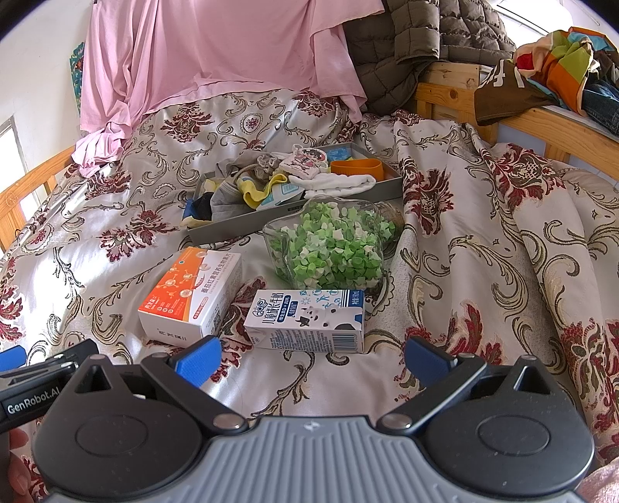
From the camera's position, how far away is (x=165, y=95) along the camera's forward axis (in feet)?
2.700

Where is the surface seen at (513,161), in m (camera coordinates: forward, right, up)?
(0.319, 0.288, 0.154)

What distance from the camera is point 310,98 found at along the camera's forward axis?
2.307ft

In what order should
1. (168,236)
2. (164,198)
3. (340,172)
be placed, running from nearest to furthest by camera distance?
(168,236), (340,172), (164,198)

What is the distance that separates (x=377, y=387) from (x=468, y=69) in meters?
0.695

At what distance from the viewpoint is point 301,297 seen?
0.922ft

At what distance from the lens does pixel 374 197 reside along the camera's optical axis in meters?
0.422

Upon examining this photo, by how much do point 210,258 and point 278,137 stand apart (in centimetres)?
43.2

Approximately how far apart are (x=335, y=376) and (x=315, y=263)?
0.116 metres

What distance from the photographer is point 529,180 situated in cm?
27.4

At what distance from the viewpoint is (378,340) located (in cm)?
25.8

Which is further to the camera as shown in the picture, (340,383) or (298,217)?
(298,217)

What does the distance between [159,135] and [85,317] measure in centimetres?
57.2

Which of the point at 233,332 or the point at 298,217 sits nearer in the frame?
the point at 233,332

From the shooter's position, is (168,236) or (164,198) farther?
(164,198)

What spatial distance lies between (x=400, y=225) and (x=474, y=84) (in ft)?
1.558

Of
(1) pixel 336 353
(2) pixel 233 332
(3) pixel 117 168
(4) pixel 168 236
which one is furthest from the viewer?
(3) pixel 117 168

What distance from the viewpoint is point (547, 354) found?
0.189 metres

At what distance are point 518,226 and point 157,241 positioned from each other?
493mm

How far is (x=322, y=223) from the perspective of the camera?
33.9 cm

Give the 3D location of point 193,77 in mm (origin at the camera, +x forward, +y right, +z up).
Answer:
(806, -438, 698)

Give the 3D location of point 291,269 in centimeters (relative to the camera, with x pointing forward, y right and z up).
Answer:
(29.8, -2.3, 0.0)

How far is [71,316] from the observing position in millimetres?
278
